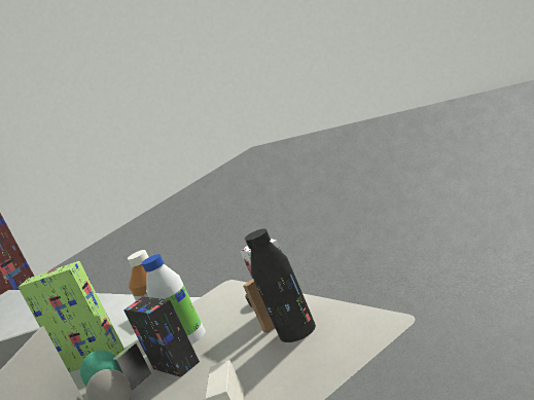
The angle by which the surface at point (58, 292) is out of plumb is 0°.
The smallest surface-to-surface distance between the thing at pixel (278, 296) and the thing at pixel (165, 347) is 4.5 inches.
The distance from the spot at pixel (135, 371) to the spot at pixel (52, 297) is 7.7 inches.
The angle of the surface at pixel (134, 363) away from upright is 0°.
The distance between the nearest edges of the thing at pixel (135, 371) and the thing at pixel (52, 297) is 4.3 inches.
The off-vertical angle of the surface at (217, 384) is 90°.
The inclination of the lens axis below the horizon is 14°.
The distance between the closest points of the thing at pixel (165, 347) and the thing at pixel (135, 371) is 0.3 inches.
